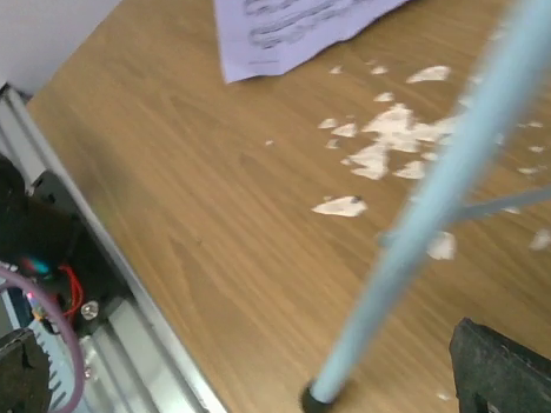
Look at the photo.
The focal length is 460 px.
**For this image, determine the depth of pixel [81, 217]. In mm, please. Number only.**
430

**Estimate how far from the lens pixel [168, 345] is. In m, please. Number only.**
0.342

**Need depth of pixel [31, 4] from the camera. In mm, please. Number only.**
561

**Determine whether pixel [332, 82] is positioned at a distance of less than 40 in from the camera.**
yes

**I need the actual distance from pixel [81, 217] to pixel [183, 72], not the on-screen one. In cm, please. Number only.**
17.5

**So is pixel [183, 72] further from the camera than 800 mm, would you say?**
no

